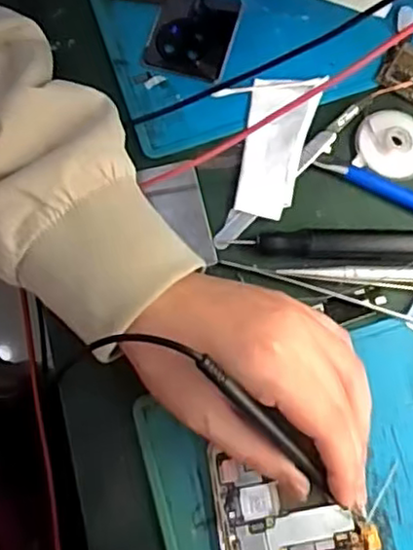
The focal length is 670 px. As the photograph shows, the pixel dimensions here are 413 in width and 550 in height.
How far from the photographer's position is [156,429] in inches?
14.37

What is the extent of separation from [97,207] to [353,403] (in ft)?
0.52

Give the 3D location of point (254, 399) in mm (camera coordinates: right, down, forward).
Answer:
(22, 56, 304)

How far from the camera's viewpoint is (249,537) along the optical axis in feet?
1.14

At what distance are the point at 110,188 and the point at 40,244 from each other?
0.146 feet

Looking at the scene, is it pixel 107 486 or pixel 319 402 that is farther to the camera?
pixel 107 486

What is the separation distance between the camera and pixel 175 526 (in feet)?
1.16

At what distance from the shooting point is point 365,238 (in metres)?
0.38

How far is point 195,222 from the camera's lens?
15.50 inches

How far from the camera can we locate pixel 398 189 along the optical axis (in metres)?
0.39

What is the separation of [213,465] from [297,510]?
0.05 m

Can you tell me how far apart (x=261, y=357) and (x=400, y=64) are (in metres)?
0.22

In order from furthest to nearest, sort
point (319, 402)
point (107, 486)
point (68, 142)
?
point (107, 486) > point (68, 142) > point (319, 402)

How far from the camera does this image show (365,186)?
1.288 feet

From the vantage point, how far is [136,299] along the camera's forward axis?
12.66 inches

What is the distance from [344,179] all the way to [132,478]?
20.8 cm

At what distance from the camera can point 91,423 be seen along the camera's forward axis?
1.253 ft

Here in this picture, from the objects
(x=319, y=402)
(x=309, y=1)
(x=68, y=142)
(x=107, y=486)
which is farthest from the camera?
(x=309, y=1)

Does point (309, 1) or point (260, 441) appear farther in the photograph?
point (309, 1)

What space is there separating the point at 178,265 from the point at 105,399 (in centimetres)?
9.7

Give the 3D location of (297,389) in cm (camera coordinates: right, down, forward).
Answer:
(4.1, 5.1, 29.7)

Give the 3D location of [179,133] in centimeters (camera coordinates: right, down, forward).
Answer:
(-1.6, -8.7, 40.6)

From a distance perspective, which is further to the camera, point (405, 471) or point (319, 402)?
point (405, 471)
